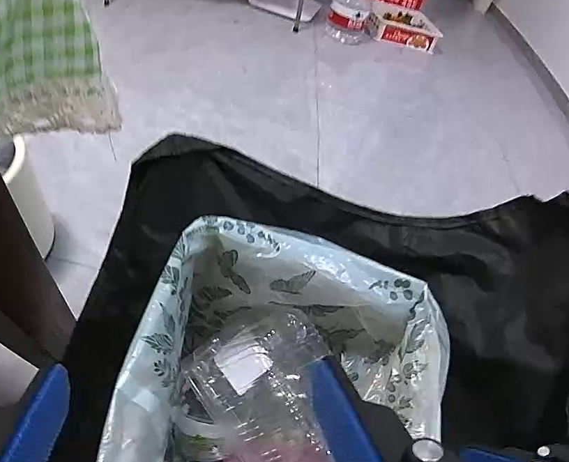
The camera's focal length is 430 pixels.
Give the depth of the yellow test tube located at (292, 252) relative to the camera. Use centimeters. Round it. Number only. can't see any yellow test tube
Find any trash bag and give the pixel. (422, 316)
